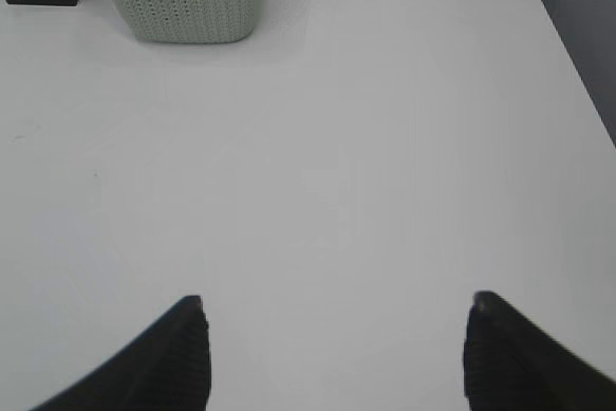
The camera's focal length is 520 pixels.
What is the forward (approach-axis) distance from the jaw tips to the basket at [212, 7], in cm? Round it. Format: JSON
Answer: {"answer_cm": 41}
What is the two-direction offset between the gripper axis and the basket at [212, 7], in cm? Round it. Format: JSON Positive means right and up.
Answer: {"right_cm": -10, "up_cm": 4}
